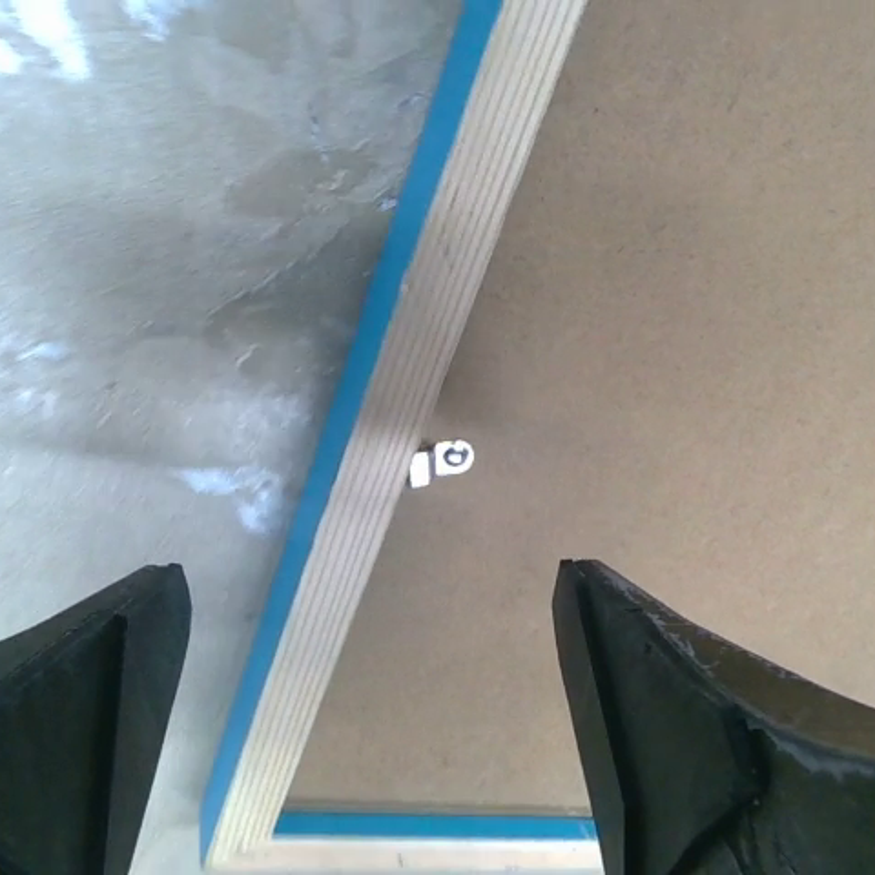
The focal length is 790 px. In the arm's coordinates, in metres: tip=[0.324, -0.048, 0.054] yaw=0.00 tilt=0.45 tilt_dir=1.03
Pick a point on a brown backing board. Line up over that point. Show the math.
Brown backing board: pixel (808, 400)
Spot straight below the gripper: (346, 500)
Gap right in the picture: about 0.125 m
Gap up in the picture: about 0.010 m
Picture right, in the arm's axes = (cos(yaw), sin(yaw)) = (cos(0.00), sin(0.00)) = (1.000, 0.000)
Picture up, in the arm's axes = (-sin(yaw), cos(yaw)) = (0.000, 1.000)
Move = gap right * picture right + gap up * picture up = 0.125 * (1.000, 0.000) + 0.010 * (0.000, 1.000) = (0.125, 0.010) m
Target = tip + move = (0.324, -0.048) + (0.125, 0.010) = (0.449, -0.038) m
Distance to move = sqrt(0.125^2 + 0.010^2) = 0.125 m
Lined up to begin with (within 0.02 m)? 0.125 >= 0.02, so no
